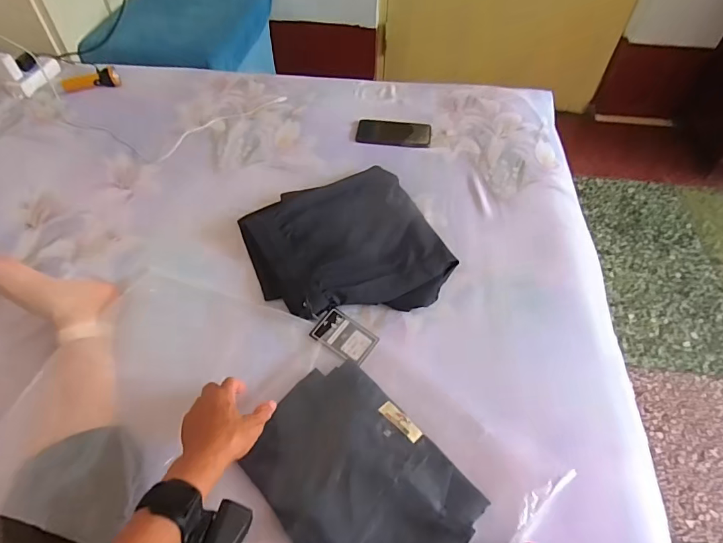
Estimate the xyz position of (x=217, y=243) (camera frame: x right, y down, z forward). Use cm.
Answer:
(-24.0, -4.7, 73.9)

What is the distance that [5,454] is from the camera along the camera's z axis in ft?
1.574

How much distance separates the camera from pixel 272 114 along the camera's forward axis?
0.947m

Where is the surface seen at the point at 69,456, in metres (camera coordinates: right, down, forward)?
(-0.310, 0.197, 0.471)

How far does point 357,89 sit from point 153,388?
77.4cm

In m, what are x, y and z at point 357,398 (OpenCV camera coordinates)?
(-0.005, 0.164, 0.570)

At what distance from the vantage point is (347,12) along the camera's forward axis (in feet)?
5.221

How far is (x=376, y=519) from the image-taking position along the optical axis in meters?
0.481

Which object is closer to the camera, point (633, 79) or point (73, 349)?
point (73, 349)

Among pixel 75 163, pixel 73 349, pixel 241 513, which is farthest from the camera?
pixel 75 163

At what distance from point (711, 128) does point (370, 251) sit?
5.165 ft

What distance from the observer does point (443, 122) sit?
94.5cm

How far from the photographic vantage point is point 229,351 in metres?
0.627

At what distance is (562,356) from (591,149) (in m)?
1.491

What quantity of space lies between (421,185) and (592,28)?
1247 mm

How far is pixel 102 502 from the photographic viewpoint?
44.5 centimetres

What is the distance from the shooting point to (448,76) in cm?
173.3

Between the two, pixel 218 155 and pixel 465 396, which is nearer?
pixel 465 396

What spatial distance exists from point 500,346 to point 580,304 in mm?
146

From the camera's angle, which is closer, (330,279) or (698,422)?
(330,279)

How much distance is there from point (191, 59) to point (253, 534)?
131.5 centimetres

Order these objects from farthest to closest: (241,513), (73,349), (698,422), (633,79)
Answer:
(633,79), (698,422), (73,349), (241,513)

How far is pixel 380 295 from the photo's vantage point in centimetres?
67.2
